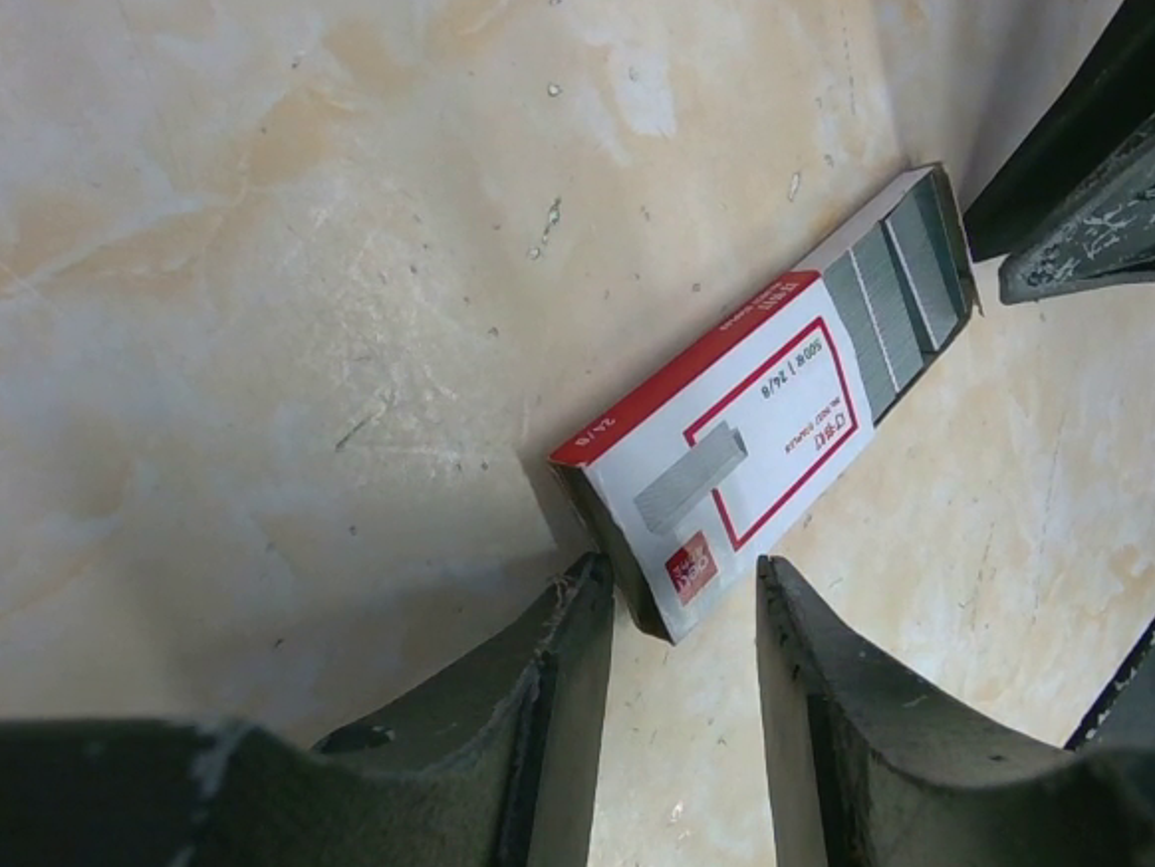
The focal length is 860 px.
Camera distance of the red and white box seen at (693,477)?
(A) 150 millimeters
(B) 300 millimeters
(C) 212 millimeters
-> (A) 150 millimeters
